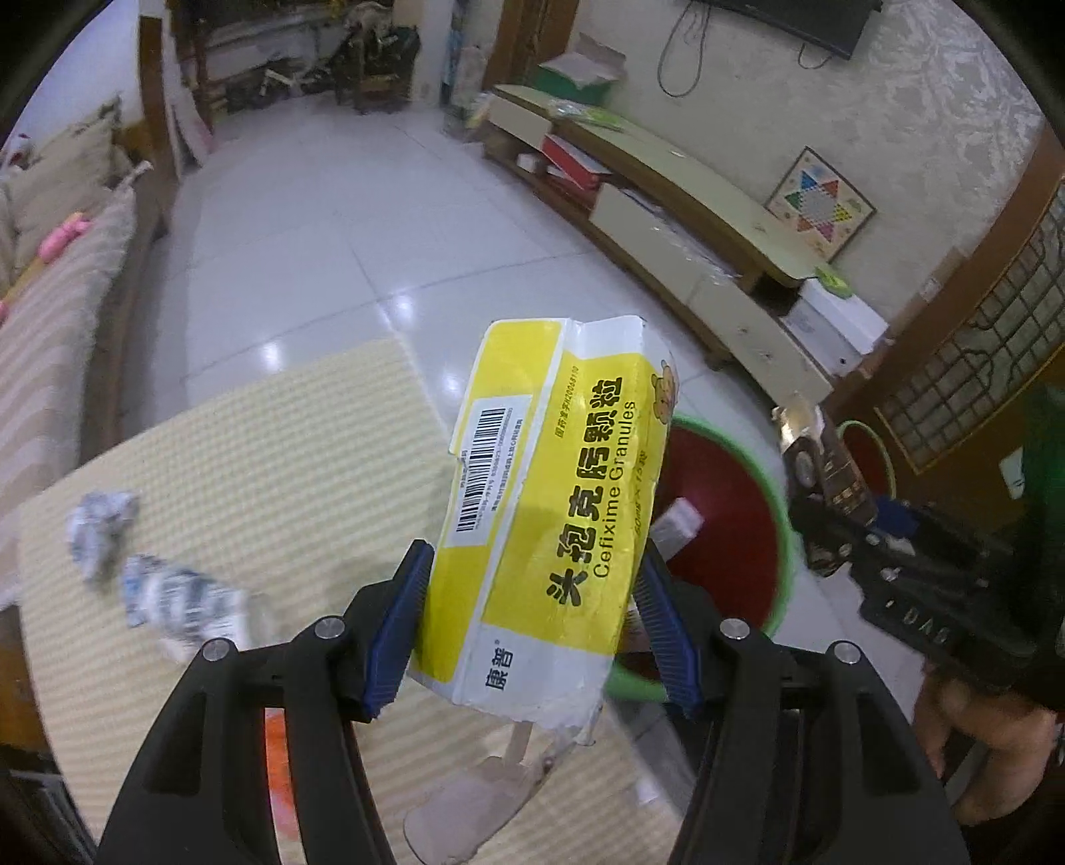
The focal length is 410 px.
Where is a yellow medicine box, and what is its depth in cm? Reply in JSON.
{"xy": [560, 506], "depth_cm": 9.6}
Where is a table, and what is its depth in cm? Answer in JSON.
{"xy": [279, 466], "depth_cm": 28.0}
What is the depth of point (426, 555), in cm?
10.0
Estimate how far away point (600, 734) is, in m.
0.230
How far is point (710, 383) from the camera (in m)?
1.085
